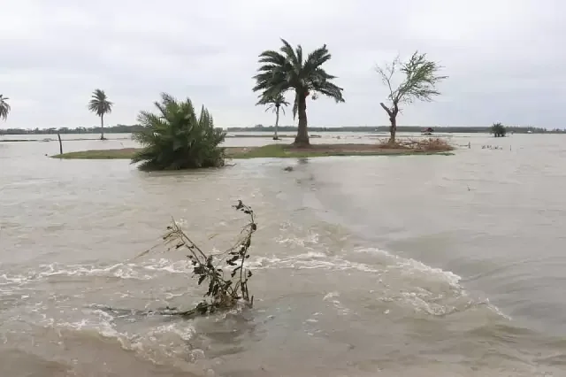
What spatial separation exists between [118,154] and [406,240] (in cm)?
3079

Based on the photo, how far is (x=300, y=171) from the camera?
73.1 feet

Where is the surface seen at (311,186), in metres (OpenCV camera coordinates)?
(0.97, -0.07, 16.56)

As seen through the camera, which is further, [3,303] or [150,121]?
[150,121]

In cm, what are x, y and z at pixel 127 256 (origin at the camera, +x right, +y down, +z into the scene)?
(-240, 105, 759)

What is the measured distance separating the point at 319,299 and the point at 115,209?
26.8ft

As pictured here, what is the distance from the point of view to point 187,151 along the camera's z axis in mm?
25266

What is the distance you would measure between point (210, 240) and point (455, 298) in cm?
464

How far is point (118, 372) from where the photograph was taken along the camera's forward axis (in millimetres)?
3816

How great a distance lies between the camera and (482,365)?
3.85m

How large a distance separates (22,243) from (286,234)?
4632 mm

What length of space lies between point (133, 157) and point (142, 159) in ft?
2.41

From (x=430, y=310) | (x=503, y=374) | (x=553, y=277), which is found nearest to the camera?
(x=503, y=374)

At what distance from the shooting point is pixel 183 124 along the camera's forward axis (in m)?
25.1

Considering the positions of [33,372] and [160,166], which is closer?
[33,372]

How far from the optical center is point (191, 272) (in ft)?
21.8

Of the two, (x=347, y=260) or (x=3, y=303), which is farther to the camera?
(x=347, y=260)

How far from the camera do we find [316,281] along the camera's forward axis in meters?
6.12

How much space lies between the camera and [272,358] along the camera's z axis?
402 cm

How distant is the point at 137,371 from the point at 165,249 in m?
4.23

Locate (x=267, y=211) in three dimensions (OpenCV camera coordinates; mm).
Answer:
(-365, 531, 11547)

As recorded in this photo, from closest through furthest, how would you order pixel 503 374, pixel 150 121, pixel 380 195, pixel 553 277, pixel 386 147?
pixel 503 374 → pixel 553 277 → pixel 380 195 → pixel 150 121 → pixel 386 147

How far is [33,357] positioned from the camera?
4086mm
